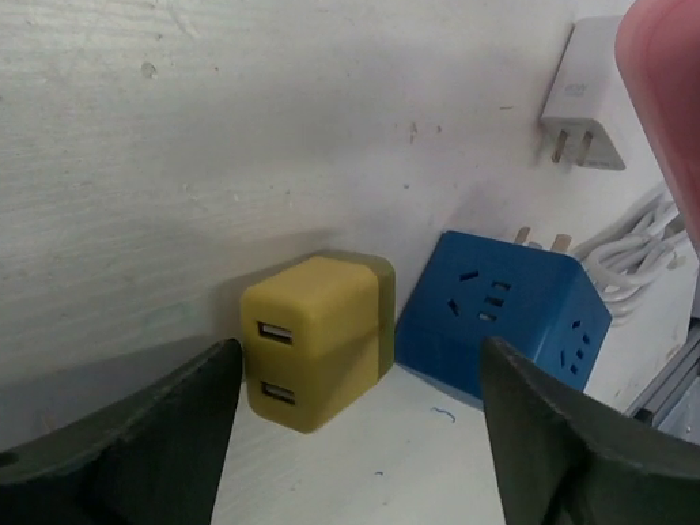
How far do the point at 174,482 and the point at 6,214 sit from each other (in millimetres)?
66

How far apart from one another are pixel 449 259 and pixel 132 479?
0.148 m

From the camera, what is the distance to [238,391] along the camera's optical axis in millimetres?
149

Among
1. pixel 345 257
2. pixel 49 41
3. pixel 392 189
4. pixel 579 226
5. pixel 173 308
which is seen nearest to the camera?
pixel 49 41

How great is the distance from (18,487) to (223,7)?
4.64 inches

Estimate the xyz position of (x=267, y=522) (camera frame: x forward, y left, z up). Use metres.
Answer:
(0.187, 0.029, -0.091)

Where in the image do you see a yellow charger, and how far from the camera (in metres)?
[317,336], 0.137 metres

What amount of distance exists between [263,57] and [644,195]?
0.333 meters

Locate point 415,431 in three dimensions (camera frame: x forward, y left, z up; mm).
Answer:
(237, -29, -76)

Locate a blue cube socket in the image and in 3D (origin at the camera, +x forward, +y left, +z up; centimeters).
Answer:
[503, 316], at (18.3, -5.4, -1.9)

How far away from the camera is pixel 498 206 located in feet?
0.797

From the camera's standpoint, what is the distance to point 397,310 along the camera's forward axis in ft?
0.687

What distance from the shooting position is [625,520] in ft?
0.197

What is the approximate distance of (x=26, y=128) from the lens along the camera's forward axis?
0.115 meters

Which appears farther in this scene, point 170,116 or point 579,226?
point 579,226

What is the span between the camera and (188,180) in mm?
141

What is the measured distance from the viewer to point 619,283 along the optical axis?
0.980 ft

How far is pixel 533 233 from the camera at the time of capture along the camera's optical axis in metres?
0.273

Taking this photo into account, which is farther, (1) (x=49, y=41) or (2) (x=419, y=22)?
(2) (x=419, y=22)
